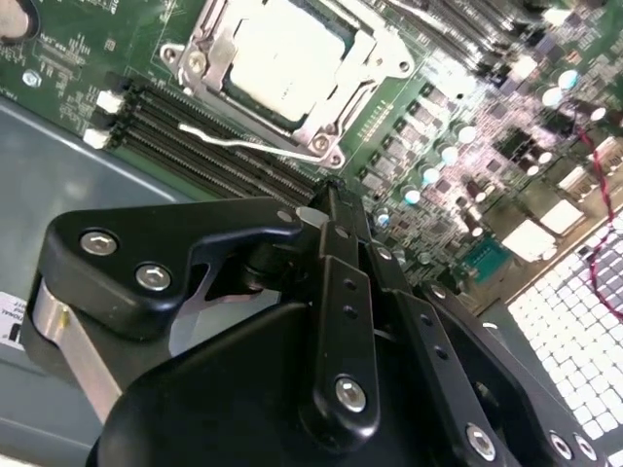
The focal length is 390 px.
[INFO] point (530, 105) distance from viewpoint: 19.1 centimeters
[INFO] point (318, 25) / the cpu at (283, 53) distance: 1.9 centimeters
[INFO] camera depth of the cpu at (283, 53): 17.2 centimeters
[INFO] point (460, 417) distance from lens: 7.0 centimeters
[INFO] direct distance point (452, 197)–point (275, 138): 10.4 centimeters
